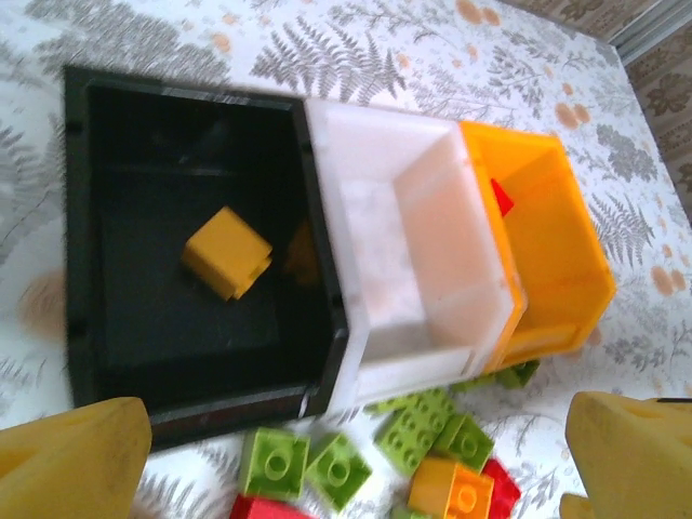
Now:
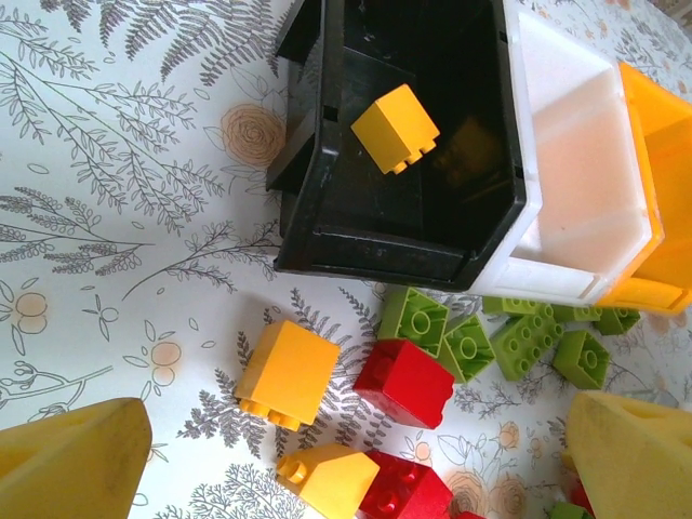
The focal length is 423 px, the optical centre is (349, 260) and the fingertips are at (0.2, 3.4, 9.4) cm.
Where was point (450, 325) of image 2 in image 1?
[314, 453]
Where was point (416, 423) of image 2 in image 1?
out of view
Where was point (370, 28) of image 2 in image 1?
[180, 153]
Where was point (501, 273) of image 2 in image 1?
[355, 388]
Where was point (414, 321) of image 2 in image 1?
[270, 464]
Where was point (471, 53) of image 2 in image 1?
[286, 163]
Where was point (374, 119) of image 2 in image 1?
[196, 256]
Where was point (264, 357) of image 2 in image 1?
out of view
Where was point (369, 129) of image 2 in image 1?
[195, 263]
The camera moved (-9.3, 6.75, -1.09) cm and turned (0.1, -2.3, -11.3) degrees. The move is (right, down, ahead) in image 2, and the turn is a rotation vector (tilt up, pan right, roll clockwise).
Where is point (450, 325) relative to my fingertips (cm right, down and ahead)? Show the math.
In image 1: (314, 453)
Lens distortion: small
With the camera's turn undone = (314, 453) rotated by (-0.1, 2.3, 11.3) degrees = (294, 444)
Parallax in x = 294 - 450 = -156 px
Pixels from centre = 294 - 349 = -55 px
Depth = (focal length · move right - pixels from centre · move ahead) / parallax = (423 · (-9.3) - (-55) · (-1.09)) / (-156) = (-3933.9 - 59.95) / (-156) = -3993.85 / (-156) = 25.6 cm
Right of the camera = (x - centre x) · depth / focal length = (450 - 349) · 25.6 / 423 = 6.1 cm
Down from the camera = (y - centre y) · depth / focal length = (325 - 260) · 25.6 / 423 = 3.9 cm
From the fingertips = (right, down, depth) - fingertips = (6.1, 3.9, 25.6) - (0.2, 3.4, 9.4) = (5.9, 0.5, 16.2) cm
Between the fingers? no
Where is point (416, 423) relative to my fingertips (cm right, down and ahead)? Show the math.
In image 1: out of view, so can't triangulate
Estimated depth ≈ 22.3 cm
Right of the camera = (x - centre x) · depth / focal length = (416 - 349) · 22.3 / 423 = 3.5 cm
Down from the camera = (y - centre y) · depth / focal length = (423 - 260) · 22.3 / 423 = 8.6 cm
From the fingertips = (right, down, depth) - fingertips = (3.5, 8.6, 22.3) - (0.2, 3.4, 9.4) = (3.3, 5.2, 12.9) cm
Between the fingers? no
